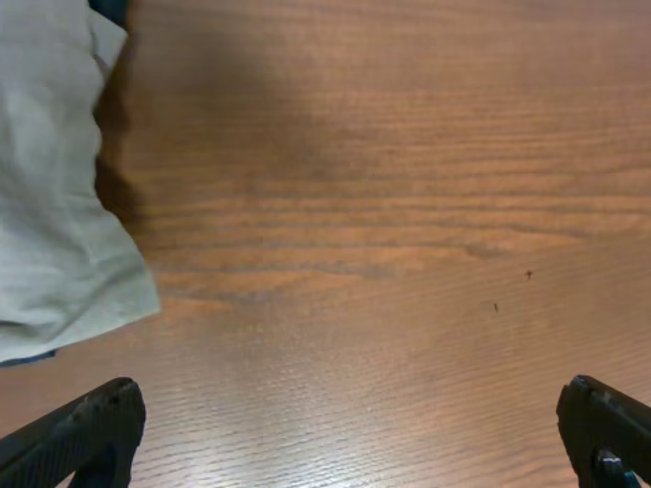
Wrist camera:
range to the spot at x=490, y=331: 311mm
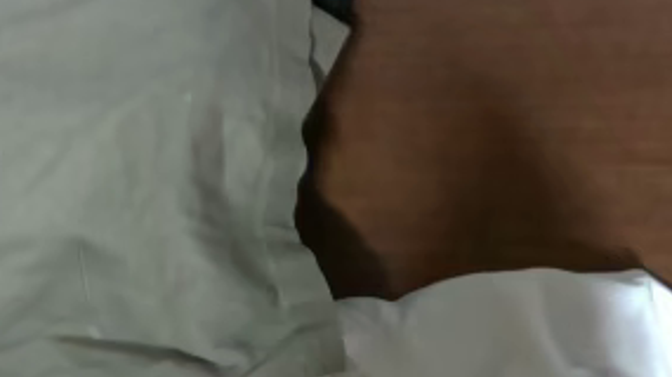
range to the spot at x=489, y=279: 341mm
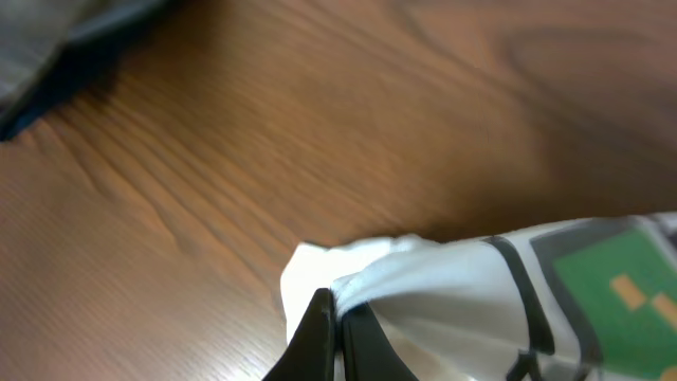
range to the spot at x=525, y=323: 185mm
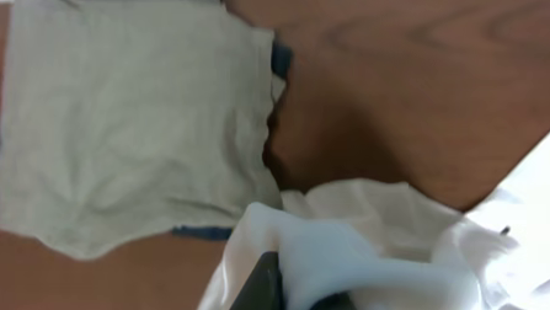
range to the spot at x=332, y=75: 496mm
